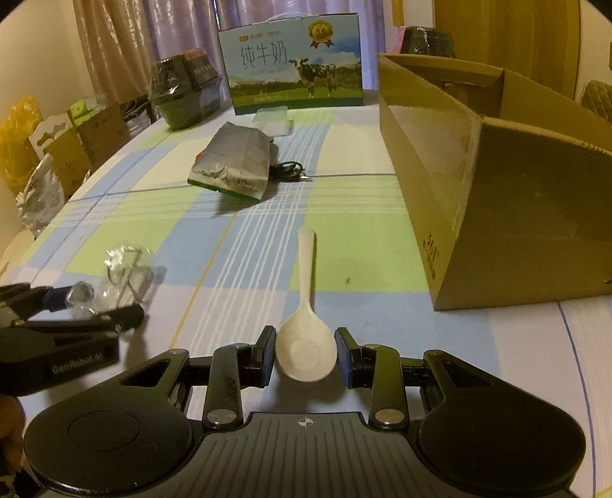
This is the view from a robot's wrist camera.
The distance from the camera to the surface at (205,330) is 19.1 centimeters.
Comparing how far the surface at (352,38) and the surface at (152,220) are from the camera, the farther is the surface at (352,38).
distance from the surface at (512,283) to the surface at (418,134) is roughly 12.5 centimeters
